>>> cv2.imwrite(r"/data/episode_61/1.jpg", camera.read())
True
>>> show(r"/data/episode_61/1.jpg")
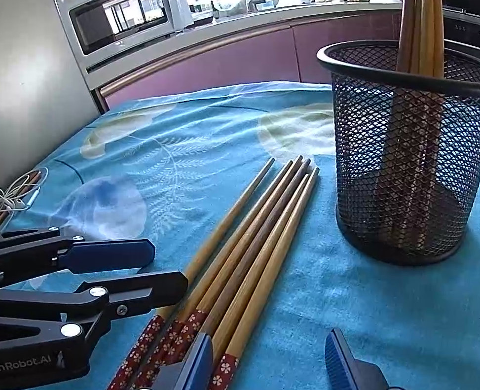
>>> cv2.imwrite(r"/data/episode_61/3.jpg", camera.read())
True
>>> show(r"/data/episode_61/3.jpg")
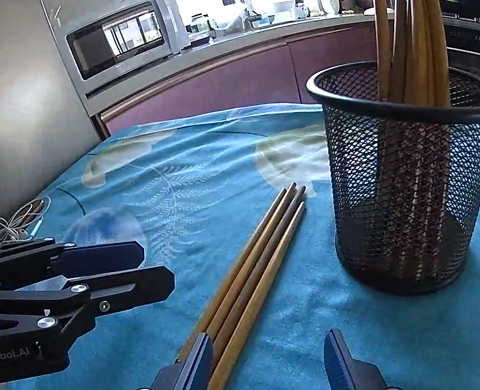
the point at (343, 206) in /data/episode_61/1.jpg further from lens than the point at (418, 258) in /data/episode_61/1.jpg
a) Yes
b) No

a) Yes

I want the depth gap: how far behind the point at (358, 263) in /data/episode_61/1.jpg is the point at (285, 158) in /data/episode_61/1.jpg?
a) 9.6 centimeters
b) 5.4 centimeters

a) 9.6 centimeters

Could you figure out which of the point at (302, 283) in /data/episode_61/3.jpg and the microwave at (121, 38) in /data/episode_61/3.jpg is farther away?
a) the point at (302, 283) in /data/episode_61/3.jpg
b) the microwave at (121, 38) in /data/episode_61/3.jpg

b) the microwave at (121, 38) in /data/episode_61/3.jpg

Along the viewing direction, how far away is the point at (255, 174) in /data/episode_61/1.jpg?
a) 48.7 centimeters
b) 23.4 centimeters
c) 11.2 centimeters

b) 23.4 centimeters

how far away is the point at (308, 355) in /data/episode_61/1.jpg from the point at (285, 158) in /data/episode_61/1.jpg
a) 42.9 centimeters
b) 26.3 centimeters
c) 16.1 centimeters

c) 16.1 centimeters

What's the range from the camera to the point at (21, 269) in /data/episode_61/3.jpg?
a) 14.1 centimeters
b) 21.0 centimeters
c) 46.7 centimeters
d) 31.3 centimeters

a) 14.1 centimeters

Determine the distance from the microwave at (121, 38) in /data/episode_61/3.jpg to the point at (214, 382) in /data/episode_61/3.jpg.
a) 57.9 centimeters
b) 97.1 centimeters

b) 97.1 centimeters

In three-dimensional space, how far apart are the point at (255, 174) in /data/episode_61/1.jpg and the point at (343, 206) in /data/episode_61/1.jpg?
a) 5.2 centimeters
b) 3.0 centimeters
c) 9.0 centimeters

c) 9.0 centimeters

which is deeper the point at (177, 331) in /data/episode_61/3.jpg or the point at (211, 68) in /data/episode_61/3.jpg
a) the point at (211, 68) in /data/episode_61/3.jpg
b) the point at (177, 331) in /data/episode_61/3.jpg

a) the point at (211, 68) in /data/episode_61/3.jpg

